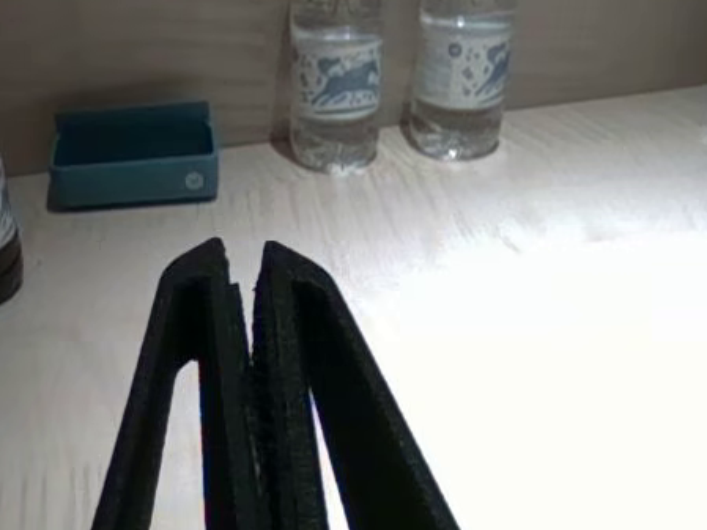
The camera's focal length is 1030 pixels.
Query: At what distance from the camera does the spot at pixel (561, 161) appear? No need to be exact.
Result: 77cm
Query: Please report the distance between the lens and the spot at pixel (644, 371). No need to be exact.
Result: 57cm
Query: What depth would a depth sensor at the camera report for the spot at pixel (90, 411)? No need to be exact.
Result: 52cm
Query: How far from the camera would you say the spot at pixel (625, 96) is? No need to be exact.
Result: 86cm
